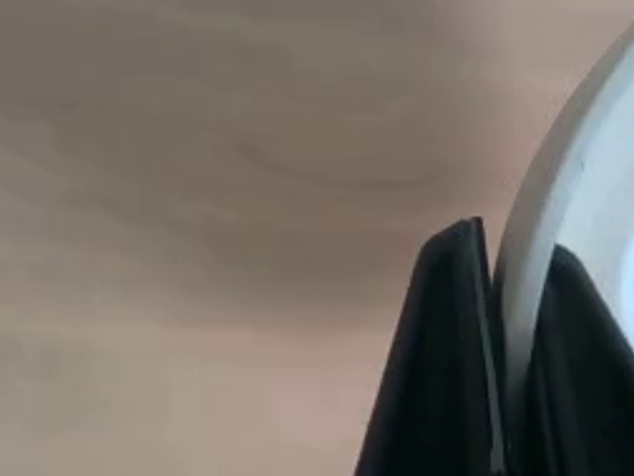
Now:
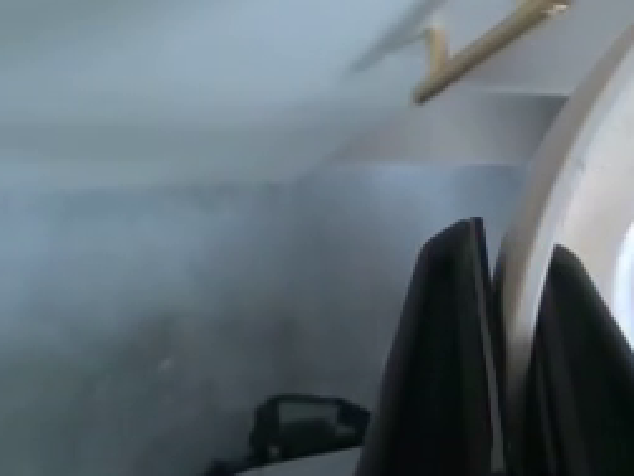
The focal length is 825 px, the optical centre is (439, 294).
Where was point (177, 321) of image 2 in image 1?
out of view
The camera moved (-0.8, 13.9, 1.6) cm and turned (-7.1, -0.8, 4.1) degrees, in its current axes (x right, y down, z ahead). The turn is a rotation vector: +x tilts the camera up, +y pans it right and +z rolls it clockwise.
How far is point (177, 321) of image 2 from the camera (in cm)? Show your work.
Match in image 1: out of view, so can't triangulate
Depth by eye ≈ 94.1 cm
